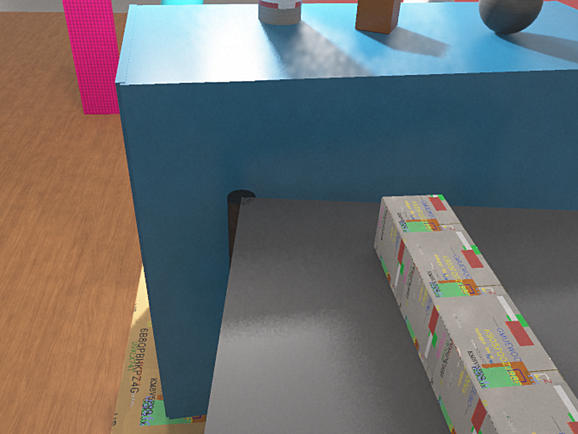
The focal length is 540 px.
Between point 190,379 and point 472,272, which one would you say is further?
point 190,379

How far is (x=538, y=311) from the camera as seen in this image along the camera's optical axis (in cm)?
32.0

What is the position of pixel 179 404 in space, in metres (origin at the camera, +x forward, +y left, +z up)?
(0.592, 0.121, -0.206)

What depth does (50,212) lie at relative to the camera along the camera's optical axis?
228.3 cm

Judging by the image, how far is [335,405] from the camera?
26.1cm

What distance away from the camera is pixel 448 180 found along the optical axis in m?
0.484

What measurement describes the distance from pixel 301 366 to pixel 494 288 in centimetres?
10.7

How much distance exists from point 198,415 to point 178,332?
0.450ft

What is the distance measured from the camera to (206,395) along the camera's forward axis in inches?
23.33

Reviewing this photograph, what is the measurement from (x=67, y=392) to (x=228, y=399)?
1491 mm

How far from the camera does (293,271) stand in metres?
0.341

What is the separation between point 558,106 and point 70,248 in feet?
6.460

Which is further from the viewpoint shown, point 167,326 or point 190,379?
point 190,379

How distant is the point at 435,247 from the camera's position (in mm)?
300

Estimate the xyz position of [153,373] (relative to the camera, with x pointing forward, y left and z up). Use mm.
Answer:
(655, 165, -191)

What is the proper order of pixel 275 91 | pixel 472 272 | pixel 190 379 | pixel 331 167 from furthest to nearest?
pixel 190 379, pixel 331 167, pixel 275 91, pixel 472 272

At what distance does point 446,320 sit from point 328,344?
0.225 ft

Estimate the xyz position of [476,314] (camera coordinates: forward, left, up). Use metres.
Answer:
(0.258, -0.090, -0.047)

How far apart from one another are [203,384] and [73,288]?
1493 millimetres

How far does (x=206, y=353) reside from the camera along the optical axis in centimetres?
55.4

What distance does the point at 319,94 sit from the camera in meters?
0.412

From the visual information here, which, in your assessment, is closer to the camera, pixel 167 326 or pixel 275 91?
pixel 275 91

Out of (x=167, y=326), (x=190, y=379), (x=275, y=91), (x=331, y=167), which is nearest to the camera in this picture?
(x=275, y=91)
